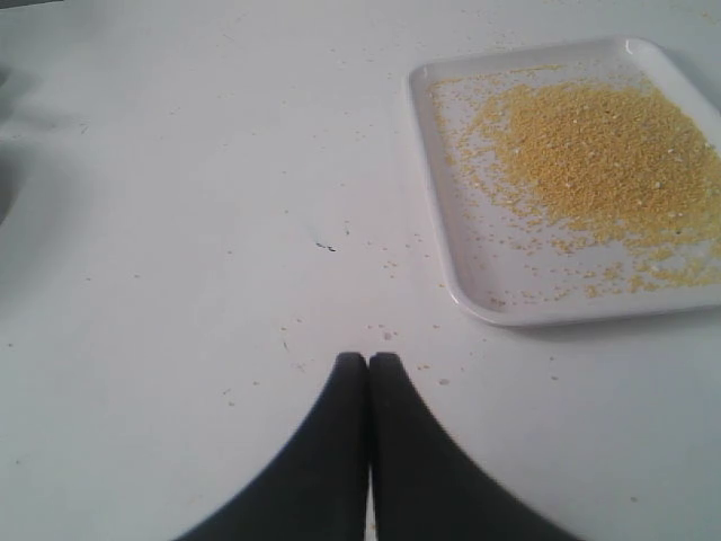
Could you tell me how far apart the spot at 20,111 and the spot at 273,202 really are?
0.285 m

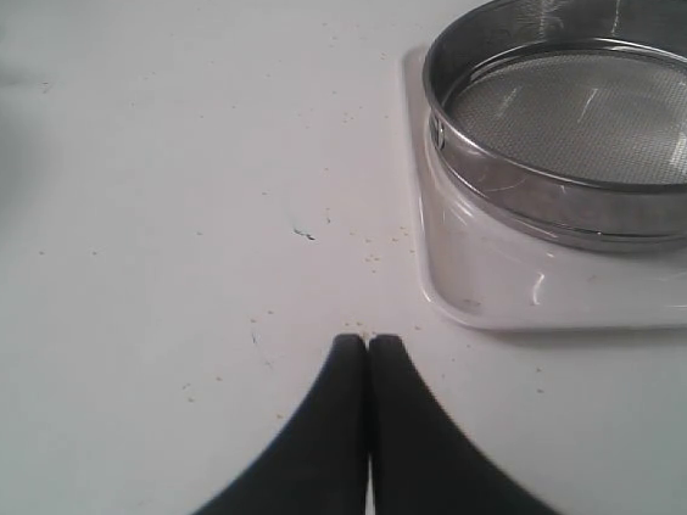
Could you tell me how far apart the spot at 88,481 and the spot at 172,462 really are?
0.032 m

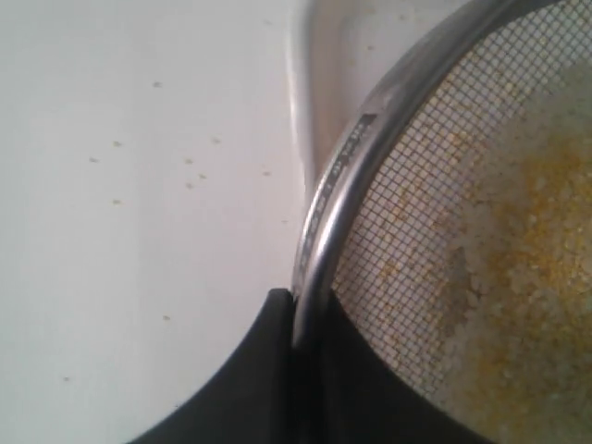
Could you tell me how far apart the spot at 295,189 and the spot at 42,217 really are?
0.090 m

